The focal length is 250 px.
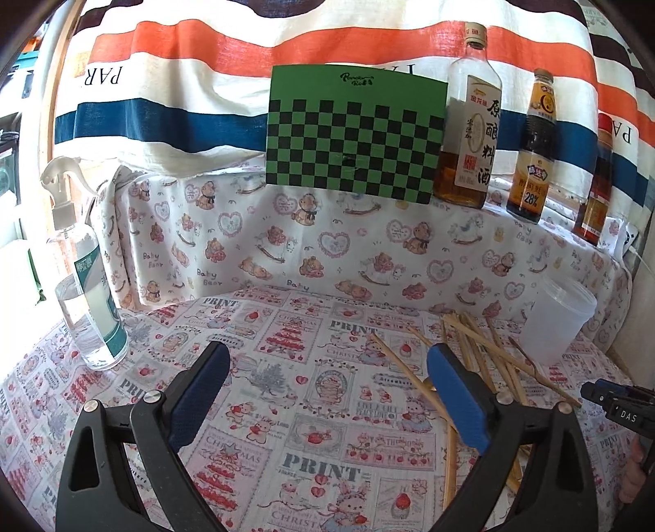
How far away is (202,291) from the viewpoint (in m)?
0.337

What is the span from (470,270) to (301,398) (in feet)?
0.815

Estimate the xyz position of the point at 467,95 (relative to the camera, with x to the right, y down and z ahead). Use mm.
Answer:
(156, -197, 192)

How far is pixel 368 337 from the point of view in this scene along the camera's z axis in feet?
0.885

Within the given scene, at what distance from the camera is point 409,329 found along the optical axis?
0.287 metres

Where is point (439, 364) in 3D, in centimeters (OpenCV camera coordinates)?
(4.9, 3.9, 9.5)

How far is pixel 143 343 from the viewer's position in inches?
8.68

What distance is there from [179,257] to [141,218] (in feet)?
0.321

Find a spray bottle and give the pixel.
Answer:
(88, 287)

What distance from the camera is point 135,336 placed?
228mm

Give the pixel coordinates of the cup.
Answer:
[557,319]

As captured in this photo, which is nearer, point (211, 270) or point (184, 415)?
point (184, 415)

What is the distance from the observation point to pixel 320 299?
0.326 metres

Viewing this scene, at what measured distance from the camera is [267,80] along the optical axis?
0.253 m

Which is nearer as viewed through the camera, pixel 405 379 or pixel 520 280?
pixel 405 379

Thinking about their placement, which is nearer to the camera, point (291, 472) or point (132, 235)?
point (291, 472)

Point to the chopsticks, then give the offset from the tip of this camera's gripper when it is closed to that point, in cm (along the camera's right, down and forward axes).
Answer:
(479, 355), offset (18.1, 6.1, 11.4)

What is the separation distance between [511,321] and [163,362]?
1.519ft

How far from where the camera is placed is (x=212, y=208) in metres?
0.290

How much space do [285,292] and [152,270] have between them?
0.233 m

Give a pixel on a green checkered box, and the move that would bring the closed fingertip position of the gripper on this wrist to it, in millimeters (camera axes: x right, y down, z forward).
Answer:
(352, 131), offset (25, -170, 81)
